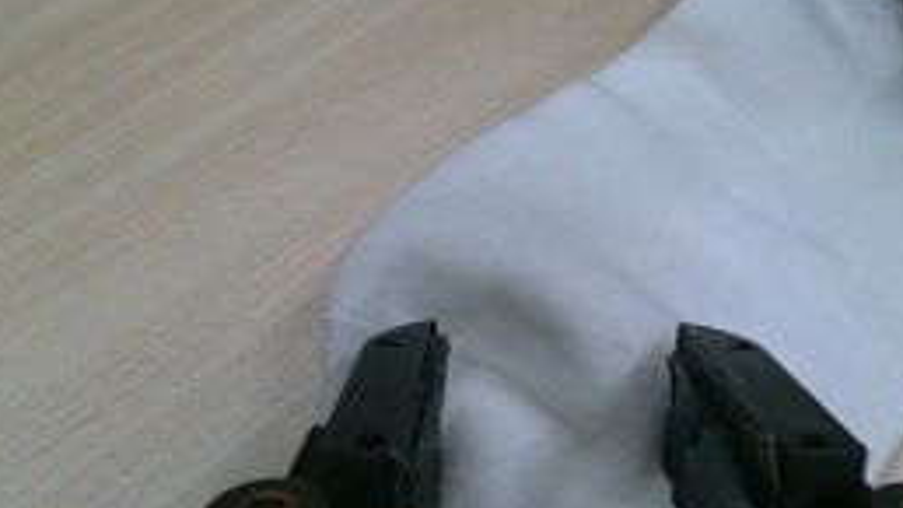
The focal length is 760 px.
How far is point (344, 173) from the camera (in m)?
0.135
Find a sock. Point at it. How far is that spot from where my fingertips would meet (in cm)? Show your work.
Where the fingertips would meet: at (558, 401), depth: about 11.4 cm
Sock: at (747, 187), depth: about 13.5 cm
Ahead = object depth - fingertip depth = 13.5 - 11.4 = 2.1 cm
Right of the fingertips: about 3.5 cm
Down from the fingertips: about -3.7 cm
Distance = sqrt(ahead^2 + right^2 + down^2) = sqrt(2.1^2 + 3.5^2 + (-3.7)^2) = 5.5 cm
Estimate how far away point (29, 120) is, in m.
0.130
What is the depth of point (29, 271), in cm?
11.9
